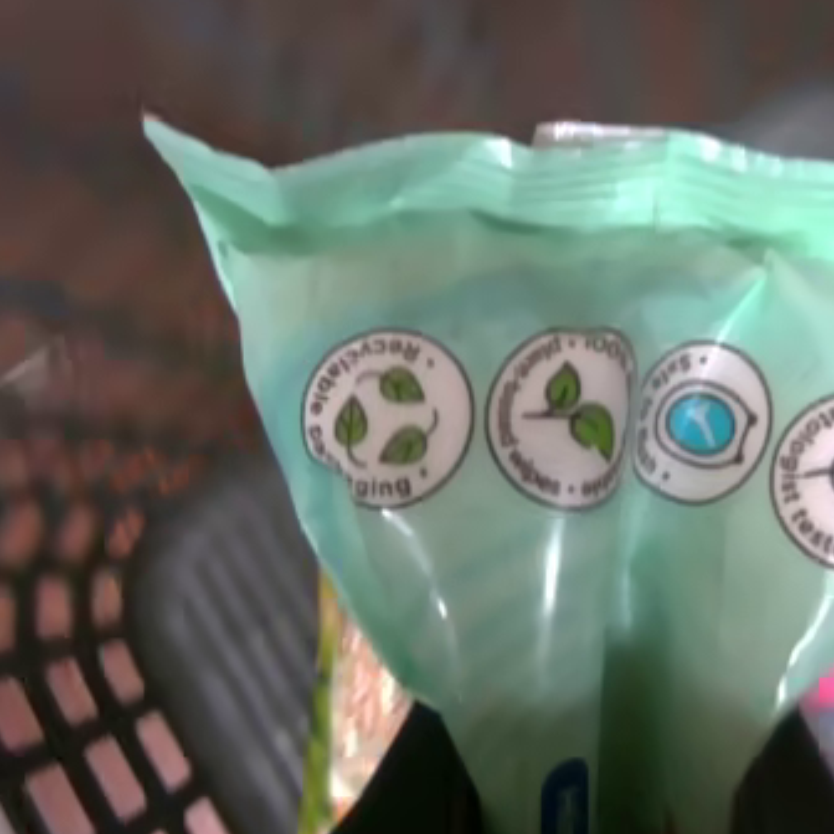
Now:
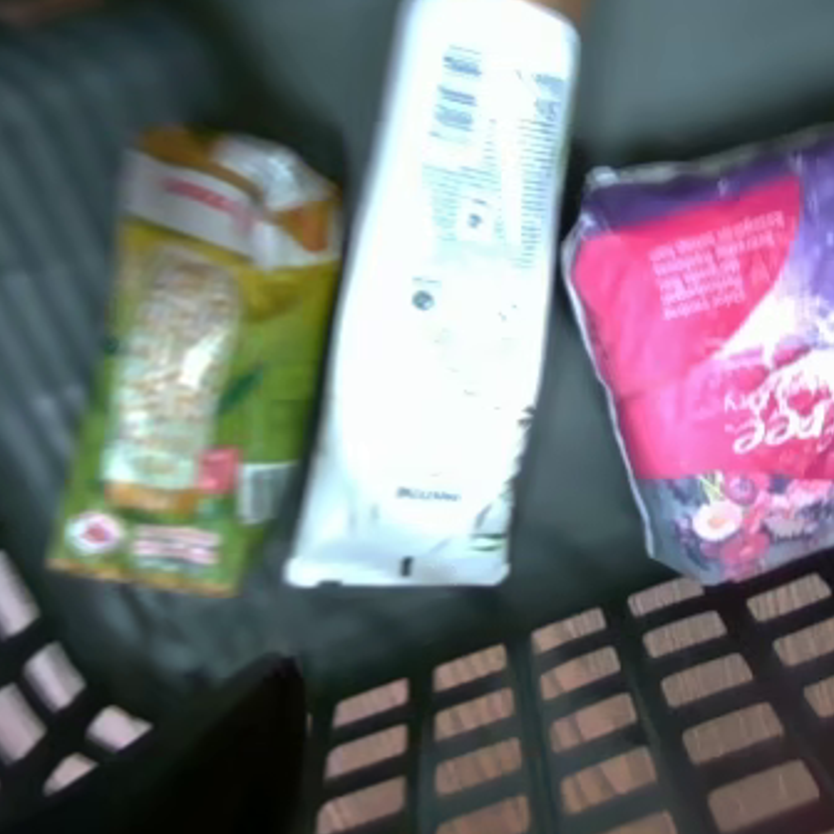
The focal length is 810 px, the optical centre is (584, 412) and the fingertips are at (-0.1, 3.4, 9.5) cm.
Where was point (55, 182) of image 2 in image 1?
[277, 556]
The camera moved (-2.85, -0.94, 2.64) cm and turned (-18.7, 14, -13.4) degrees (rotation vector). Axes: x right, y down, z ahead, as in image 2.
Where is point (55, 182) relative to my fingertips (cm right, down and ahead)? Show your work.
Same point in image 1: (277, 556)
Lens distortion: small, but the shift is too small to rely on once the turn is undone
Depth by eye ≈ 24.5 cm
Right of the camera ≈ -16.2 cm
Down from the camera ≈ -7.0 cm
From the fingertips = (right, down, depth) - fingertips = (-16.2, -7.0, 24.5) - (-0.1, 3.4, 9.5) = (-16.1, -10.4, 15.0) cm
Between the fingers? no
